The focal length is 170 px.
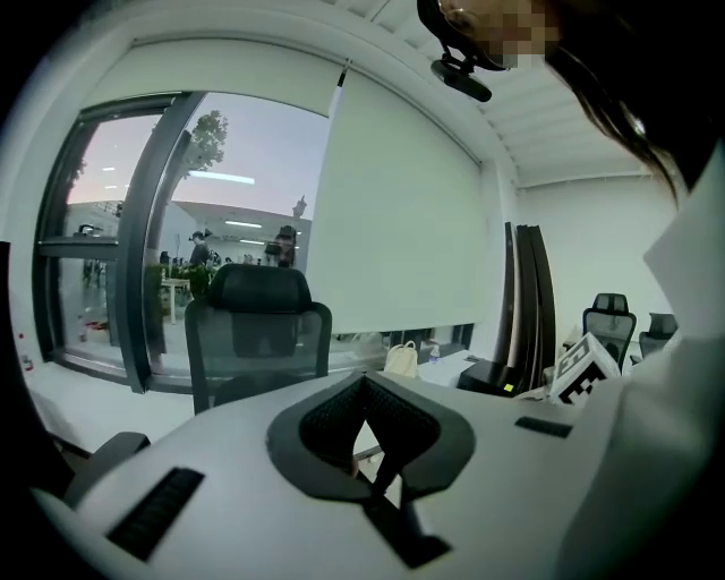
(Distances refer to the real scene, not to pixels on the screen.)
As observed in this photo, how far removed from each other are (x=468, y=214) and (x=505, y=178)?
3.269 feet

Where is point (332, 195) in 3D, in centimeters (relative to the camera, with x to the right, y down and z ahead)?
(-14.2, -45.2, 76.8)

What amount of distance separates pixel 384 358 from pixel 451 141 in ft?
7.080

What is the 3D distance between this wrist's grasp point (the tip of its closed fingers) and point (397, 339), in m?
1.297

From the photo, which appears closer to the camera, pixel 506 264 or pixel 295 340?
pixel 295 340

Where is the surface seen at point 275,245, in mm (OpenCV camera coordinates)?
(-393, -196, 724)

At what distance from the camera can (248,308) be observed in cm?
52.2

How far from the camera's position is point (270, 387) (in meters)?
0.466

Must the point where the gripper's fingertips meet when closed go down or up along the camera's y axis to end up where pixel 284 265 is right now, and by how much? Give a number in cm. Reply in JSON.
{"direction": "up", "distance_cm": 15.2}

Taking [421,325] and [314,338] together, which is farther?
[421,325]

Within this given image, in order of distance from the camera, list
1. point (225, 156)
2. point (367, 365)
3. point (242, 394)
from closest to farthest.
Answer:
1. point (242, 394)
2. point (225, 156)
3. point (367, 365)

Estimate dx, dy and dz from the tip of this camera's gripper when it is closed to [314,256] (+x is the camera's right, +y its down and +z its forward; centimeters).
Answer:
(-22.2, -19.6, 64.3)

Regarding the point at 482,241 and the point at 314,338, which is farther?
the point at 482,241

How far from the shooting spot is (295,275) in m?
0.618

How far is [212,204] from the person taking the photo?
57.5 cm

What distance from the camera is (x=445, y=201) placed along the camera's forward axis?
1.206 m

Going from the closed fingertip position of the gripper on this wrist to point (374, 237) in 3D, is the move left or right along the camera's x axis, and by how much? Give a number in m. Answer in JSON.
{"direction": "right", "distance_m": 0.061}

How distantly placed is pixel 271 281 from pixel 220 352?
297 millimetres

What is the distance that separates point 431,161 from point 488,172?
3.569ft

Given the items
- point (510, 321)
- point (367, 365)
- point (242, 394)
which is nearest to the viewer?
point (242, 394)

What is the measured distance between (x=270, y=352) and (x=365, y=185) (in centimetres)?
91.0

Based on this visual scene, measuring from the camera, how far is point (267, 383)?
0.469 meters

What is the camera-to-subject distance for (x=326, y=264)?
2.565 ft

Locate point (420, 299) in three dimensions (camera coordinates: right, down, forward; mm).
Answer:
(395, 79, 1098)

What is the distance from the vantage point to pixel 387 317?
96.9 centimetres

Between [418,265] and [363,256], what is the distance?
415 millimetres

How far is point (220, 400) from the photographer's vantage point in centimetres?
37.4
